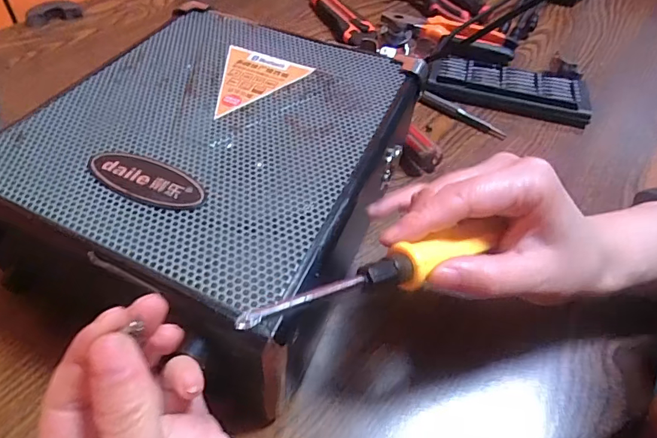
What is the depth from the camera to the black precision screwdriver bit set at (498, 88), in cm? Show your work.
Opposite edges: (429, 71), (591, 105)
Physical span across the line of sight: about 17.3 cm
Apparent span = sqrt((591 - 429)^2 + (105 - 71)^2) = 166 px
Focal length: about 440 px
Distance from the camera = focal length * physical span / apparent span = 440 * 17.3 / 166 = 45.9 cm
